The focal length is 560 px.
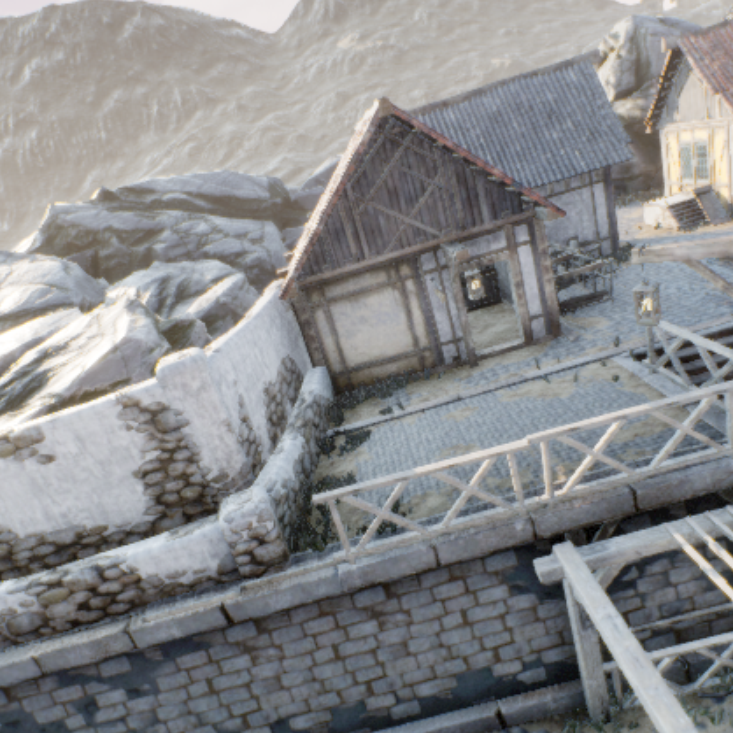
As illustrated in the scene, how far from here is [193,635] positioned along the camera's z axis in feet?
27.2

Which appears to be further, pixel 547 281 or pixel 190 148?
pixel 190 148

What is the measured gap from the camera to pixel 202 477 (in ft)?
28.4

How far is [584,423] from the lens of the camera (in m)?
7.50

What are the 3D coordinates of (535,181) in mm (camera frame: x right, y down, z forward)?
(4973, -5452, 16756)

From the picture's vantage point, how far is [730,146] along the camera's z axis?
59.6 feet

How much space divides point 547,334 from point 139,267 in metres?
20.8

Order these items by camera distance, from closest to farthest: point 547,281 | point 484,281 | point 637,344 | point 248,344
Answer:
point 248,344, point 637,344, point 547,281, point 484,281

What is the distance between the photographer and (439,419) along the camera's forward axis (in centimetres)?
1130

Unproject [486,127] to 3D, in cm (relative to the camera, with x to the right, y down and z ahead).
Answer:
(369, -740, 1757)

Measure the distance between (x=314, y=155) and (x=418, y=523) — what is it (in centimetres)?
6741

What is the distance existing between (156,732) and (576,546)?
6991mm

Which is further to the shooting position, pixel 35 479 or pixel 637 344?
pixel 637 344

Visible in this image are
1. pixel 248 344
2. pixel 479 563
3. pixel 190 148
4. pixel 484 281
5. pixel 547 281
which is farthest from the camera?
pixel 190 148

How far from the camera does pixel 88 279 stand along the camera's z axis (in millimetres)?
22526

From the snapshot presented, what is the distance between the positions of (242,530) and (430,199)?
7.84 meters

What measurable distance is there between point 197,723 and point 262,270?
20.8 meters

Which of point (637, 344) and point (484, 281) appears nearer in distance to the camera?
point (637, 344)

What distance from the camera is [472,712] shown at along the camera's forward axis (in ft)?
27.9

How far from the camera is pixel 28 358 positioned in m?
14.1

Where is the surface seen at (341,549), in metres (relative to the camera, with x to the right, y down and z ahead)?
(-0.39, 2.72, 8.26)

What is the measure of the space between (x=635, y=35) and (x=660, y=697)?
2838cm

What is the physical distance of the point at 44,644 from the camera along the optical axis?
26.8 ft
